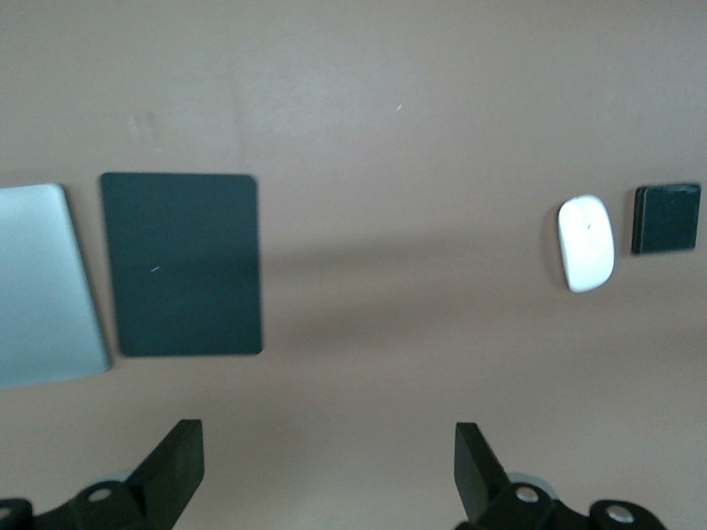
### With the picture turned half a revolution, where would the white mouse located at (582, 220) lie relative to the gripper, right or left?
left

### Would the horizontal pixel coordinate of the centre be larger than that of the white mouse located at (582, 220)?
no

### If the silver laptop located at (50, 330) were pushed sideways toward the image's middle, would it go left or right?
right

